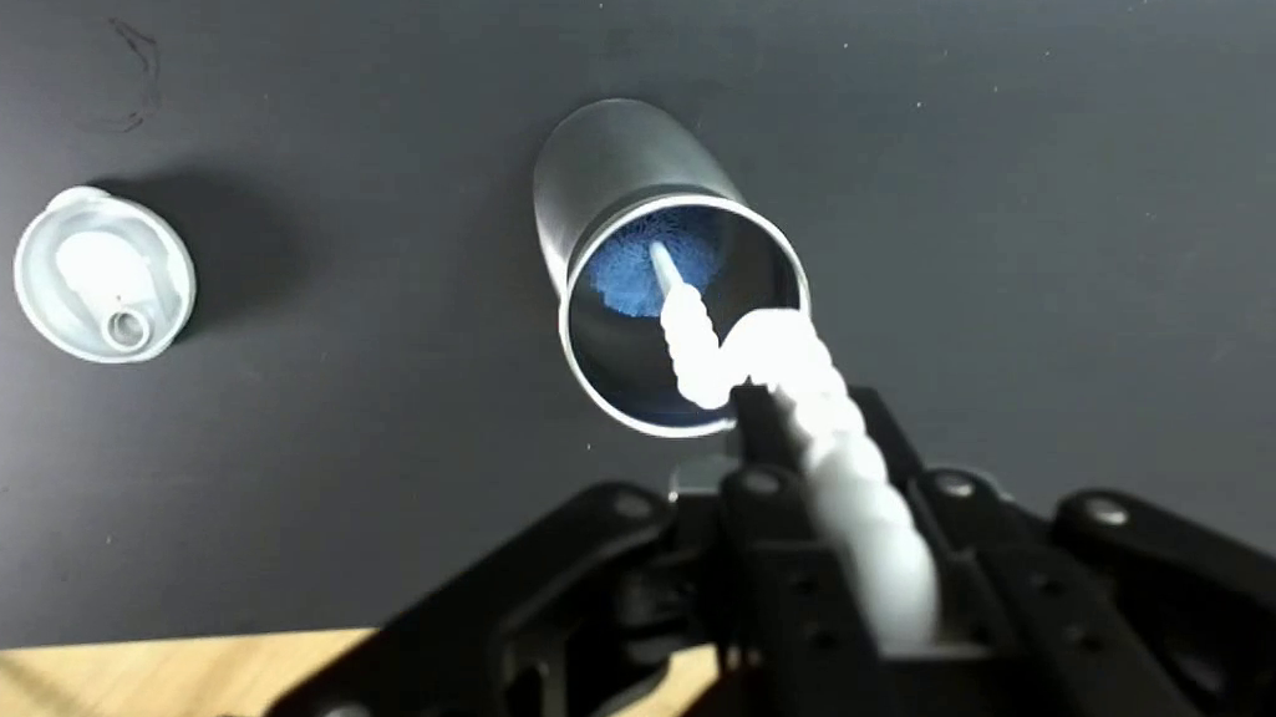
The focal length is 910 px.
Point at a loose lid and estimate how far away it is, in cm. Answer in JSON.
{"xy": [106, 276], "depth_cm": 49.3}
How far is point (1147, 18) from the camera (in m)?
0.53
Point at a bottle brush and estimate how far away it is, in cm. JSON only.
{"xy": [801, 367], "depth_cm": 16.6}
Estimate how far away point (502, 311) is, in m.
0.54
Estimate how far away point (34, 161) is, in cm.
48.2
